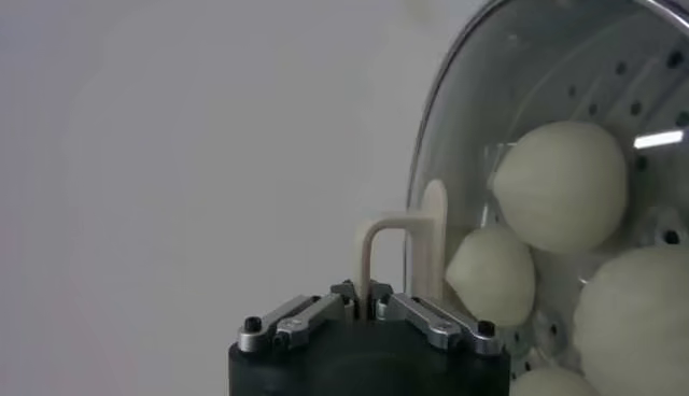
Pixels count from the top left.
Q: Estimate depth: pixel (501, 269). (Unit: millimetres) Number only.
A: 251
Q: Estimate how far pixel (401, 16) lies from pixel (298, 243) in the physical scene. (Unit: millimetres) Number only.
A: 371
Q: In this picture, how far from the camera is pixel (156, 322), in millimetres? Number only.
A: 527
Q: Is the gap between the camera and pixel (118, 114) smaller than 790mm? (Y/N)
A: Y
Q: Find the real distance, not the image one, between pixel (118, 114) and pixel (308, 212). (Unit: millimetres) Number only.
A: 321
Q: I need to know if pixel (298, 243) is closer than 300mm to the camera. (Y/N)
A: N
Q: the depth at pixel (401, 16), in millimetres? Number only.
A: 523
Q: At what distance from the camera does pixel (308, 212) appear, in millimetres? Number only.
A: 536
